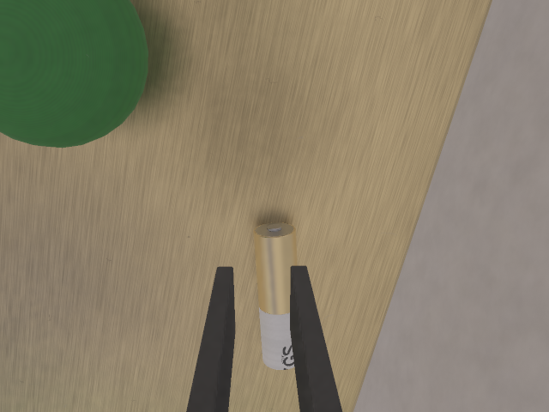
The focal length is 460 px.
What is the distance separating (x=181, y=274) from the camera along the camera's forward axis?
0.211 m

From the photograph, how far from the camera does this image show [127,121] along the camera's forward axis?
18.9cm

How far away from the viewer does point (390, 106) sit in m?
0.192

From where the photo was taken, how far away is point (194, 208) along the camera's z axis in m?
0.202

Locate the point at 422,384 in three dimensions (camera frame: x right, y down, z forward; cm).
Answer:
(21.7, 26.2, 68.1)

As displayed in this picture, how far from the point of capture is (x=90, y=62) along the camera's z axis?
13.0 centimetres

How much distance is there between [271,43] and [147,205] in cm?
8.7

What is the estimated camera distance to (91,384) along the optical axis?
22.7cm

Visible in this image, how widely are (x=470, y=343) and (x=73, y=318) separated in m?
0.516

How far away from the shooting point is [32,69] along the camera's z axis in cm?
12.3

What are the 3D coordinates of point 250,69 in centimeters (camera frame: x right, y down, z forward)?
(-1.0, -5.6, 18.5)

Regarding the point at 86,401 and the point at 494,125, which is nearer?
the point at 86,401

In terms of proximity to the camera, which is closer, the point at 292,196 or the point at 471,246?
the point at 292,196

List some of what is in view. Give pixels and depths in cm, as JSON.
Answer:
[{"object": "ball", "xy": [45, 65], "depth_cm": 12.4}, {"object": "battery", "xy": [275, 291], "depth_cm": 19.5}]

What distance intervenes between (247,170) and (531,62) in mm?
529

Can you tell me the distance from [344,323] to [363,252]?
3.7 centimetres

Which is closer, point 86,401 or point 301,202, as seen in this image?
point 301,202

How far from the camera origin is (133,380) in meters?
0.228
